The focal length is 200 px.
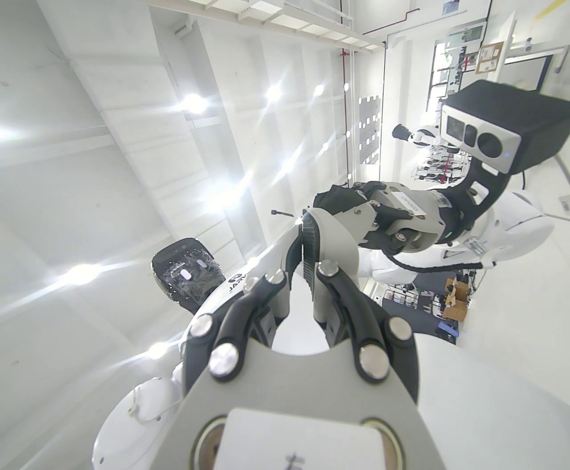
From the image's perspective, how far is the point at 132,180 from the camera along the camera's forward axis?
10.596ft

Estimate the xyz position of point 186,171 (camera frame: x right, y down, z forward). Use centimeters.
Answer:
(-210.9, -88.9, 361.6)

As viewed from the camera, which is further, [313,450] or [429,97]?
[429,97]

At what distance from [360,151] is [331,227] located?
7.938m

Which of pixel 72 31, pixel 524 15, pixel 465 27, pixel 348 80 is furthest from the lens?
pixel 348 80

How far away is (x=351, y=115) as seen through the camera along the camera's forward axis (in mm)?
6702

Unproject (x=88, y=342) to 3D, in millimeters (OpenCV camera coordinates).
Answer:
(-3302, 1891, 3061)

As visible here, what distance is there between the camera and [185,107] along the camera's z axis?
11.525 feet

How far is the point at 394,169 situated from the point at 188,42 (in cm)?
627.4

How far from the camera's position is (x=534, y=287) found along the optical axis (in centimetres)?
180.1

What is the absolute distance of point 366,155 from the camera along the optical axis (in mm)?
7264

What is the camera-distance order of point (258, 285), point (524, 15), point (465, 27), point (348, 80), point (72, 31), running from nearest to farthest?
1. point (258, 285)
2. point (72, 31)
3. point (524, 15)
4. point (465, 27)
5. point (348, 80)

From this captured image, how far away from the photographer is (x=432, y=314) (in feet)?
14.264

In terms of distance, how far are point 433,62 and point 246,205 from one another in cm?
609.4

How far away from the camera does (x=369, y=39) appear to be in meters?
5.658

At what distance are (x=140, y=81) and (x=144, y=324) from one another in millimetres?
4082

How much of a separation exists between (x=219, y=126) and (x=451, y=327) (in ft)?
20.525

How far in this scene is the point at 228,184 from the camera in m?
4.381

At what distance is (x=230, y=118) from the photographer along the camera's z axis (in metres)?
3.962

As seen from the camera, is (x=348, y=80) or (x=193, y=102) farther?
(x=348, y=80)

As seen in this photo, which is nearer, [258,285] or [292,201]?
[258,285]

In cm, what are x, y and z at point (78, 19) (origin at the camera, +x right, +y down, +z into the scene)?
(-265.5, -237.5, 231.0)

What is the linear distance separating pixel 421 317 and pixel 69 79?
715.2 cm
